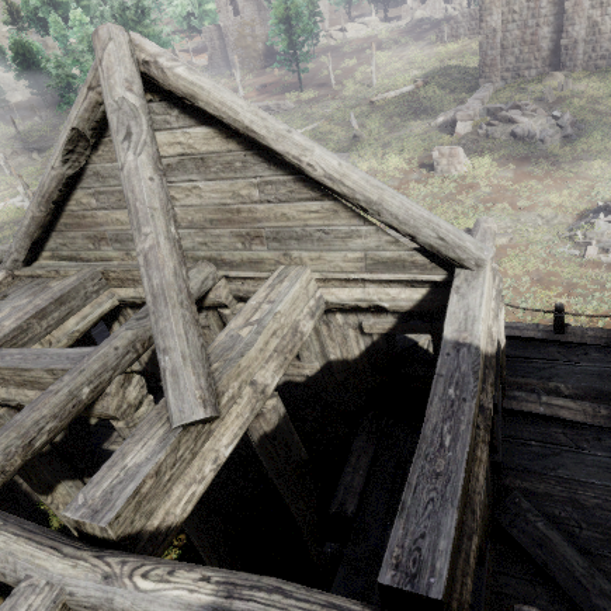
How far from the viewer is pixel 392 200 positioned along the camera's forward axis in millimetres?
5416

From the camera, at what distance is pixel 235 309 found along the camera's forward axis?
760cm

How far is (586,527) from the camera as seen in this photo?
544 cm

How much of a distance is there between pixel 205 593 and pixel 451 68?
4348cm

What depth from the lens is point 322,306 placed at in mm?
6716

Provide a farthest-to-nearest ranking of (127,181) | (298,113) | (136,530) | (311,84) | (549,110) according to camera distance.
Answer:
(311,84), (298,113), (549,110), (127,181), (136,530)

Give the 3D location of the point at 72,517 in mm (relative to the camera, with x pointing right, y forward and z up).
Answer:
(-1780, 3668, -1641)

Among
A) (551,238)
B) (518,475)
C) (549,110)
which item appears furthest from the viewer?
(549,110)

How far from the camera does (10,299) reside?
830 centimetres

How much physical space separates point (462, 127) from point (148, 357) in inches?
798

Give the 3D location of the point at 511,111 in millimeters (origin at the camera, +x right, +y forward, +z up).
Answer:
(10378, 21576, 9696)

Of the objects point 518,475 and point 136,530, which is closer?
point 136,530

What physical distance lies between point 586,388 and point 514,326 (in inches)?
75.7

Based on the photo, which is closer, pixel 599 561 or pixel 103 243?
pixel 599 561

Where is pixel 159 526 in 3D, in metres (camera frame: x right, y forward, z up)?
(-1.21, 3.94, -1.87)

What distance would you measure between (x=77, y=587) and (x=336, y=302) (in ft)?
14.8

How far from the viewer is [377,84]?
4399cm

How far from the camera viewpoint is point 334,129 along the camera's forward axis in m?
31.6

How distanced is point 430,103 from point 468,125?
10221mm

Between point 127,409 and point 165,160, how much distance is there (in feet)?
11.2

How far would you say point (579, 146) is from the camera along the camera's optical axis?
63.3ft

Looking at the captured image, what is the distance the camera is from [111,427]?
9110mm

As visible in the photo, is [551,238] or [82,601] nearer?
[82,601]
